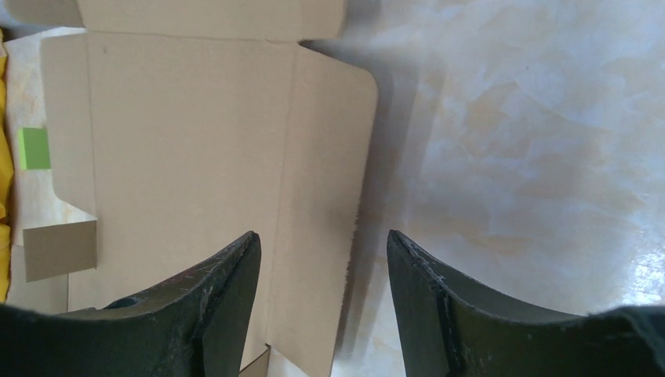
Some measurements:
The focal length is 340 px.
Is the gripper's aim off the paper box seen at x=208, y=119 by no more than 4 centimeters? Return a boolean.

false

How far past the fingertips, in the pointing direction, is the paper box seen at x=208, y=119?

10.7 centimeters ahead.

